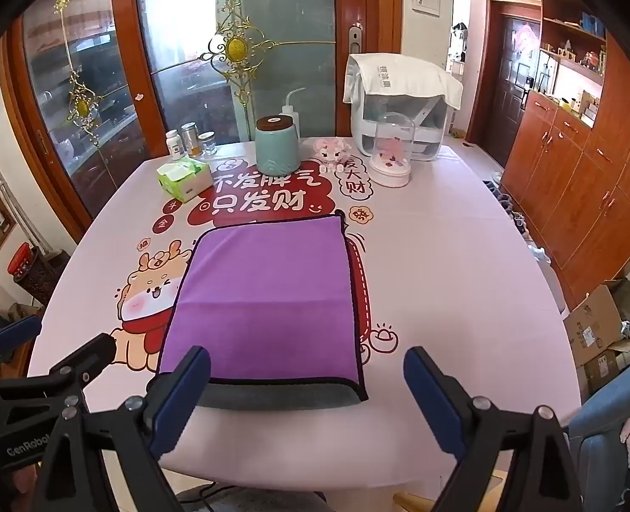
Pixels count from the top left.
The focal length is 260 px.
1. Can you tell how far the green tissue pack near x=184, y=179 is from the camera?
0.541 metres
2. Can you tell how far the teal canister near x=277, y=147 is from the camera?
0.567 metres
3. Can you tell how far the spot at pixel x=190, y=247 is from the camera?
0.473 metres
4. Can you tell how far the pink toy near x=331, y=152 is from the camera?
0.601 metres
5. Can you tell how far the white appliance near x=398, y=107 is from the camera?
0.581 metres
